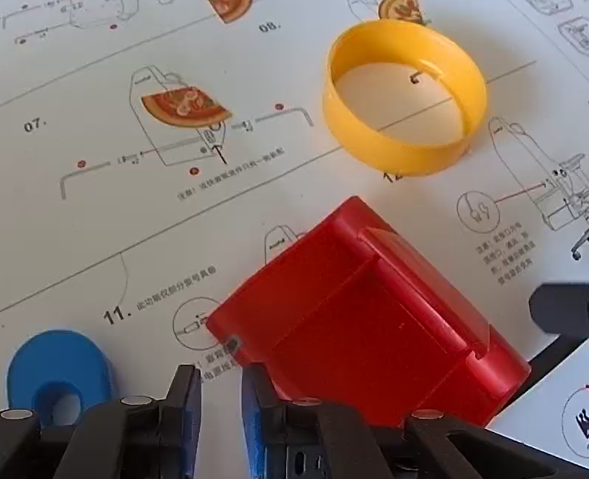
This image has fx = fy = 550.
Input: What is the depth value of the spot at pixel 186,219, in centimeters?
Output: 22.7 centimeters.
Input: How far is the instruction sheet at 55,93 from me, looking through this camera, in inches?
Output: 10.0 inches.
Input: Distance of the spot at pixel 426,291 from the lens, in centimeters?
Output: 17.8 centimeters.
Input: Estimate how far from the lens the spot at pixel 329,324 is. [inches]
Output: 7.0 inches.
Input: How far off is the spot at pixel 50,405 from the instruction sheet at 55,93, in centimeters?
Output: 15.9 centimeters.
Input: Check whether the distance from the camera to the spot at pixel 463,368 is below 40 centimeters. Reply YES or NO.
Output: YES.
